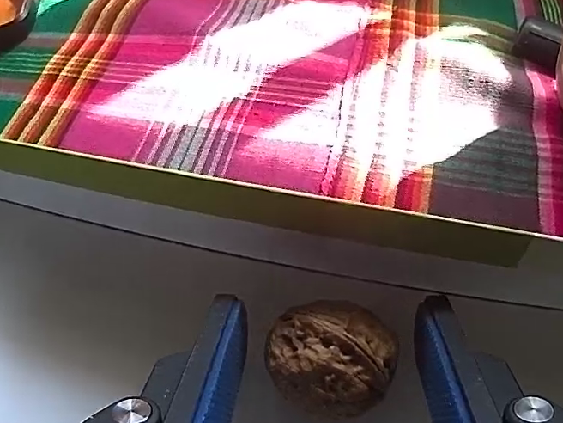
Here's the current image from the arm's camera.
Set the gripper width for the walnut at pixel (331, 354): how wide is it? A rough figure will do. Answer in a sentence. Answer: The span of the walnut at pixel (331, 354) from edge to edge is 3 centimeters.
